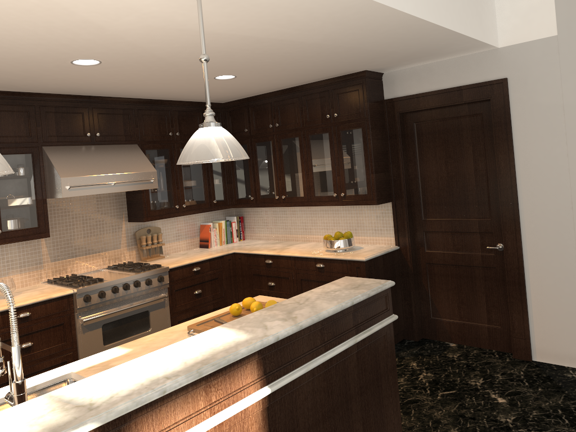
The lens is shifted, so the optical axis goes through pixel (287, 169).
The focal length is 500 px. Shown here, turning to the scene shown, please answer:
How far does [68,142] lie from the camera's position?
14.7 feet

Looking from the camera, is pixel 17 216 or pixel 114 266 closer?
pixel 17 216

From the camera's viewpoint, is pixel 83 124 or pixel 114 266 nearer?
pixel 83 124

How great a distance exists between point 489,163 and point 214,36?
8.66 feet

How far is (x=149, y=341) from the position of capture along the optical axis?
8.54 feet

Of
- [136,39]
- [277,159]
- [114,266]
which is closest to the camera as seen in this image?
[136,39]

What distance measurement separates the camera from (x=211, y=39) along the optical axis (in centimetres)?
309

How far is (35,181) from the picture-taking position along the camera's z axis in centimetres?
424

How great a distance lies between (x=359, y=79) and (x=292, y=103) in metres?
0.85

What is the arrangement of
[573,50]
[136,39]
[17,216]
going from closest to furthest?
[136,39] → [573,50] → [17,216]

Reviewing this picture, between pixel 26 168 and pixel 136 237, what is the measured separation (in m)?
1.38

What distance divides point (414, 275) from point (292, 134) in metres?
1.87

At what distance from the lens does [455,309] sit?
4.59 metres

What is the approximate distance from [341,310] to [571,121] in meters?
2.62

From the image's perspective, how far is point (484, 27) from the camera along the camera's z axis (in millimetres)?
3870

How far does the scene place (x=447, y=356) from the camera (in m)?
4.31

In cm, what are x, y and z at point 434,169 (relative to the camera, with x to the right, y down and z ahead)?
(137, 0, 464)

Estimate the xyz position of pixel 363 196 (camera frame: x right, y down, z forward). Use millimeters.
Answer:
(716, 261, 4701)

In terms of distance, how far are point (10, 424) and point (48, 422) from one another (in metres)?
0.11

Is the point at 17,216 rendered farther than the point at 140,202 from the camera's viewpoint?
No

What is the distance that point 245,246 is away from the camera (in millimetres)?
5682

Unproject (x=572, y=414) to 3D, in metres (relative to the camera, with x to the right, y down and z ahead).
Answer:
(1.84, 1.59, 3.22)

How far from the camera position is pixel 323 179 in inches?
197
